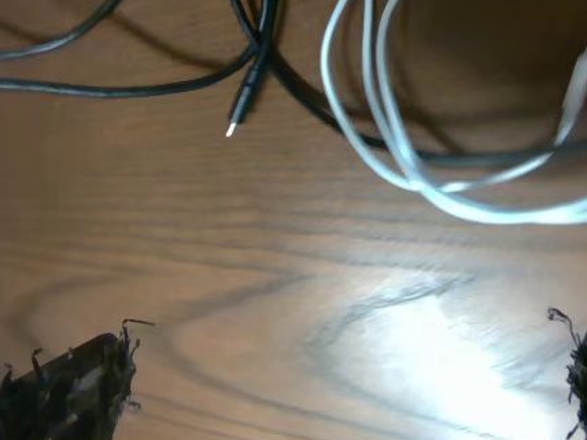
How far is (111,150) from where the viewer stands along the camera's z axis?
24.8 cm

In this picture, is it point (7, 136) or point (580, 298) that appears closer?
point (580, 298)

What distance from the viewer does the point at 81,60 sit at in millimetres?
246

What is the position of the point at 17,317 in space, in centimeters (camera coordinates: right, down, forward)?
(-17.8, 6.3, 30.8)

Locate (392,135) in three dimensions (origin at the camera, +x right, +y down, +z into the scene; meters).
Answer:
(0.041, -0.035, 0.180)

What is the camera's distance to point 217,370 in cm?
24.7

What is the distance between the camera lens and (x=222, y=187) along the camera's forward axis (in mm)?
224

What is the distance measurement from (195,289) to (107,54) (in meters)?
0.129

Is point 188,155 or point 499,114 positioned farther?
point 188,155

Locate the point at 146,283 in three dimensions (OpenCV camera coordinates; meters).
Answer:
(-0.080, 0.035, 0.256)

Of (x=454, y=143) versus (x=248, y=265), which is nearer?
(x=454, y=143)

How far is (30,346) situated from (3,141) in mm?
131

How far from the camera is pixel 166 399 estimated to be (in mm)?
267

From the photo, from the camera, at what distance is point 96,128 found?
25.0 centimetres

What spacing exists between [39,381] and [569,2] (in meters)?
0.187

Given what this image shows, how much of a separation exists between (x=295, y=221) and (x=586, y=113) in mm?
127

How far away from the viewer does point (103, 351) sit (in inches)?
3.36

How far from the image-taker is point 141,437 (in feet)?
0.923

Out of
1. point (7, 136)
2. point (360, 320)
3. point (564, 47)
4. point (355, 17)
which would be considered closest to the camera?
point (564, 47)

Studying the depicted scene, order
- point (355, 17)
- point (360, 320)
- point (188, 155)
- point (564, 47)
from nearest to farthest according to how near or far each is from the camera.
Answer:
point (564, 47), point (355, 17), point (360, 320), point (188, 155)

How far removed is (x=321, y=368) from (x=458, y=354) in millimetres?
67

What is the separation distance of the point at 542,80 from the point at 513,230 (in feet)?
0.192

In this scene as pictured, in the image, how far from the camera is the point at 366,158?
186 millimetres
